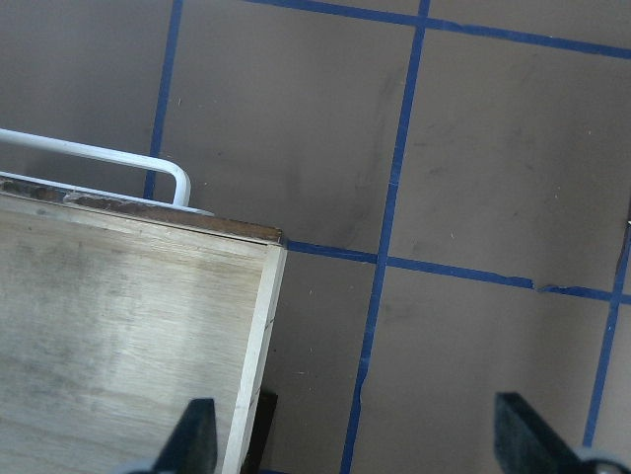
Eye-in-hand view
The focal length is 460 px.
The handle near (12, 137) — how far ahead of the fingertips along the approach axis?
0.170 metres
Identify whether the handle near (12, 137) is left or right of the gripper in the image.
left
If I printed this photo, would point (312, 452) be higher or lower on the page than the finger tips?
lower
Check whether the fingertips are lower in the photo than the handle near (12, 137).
yes
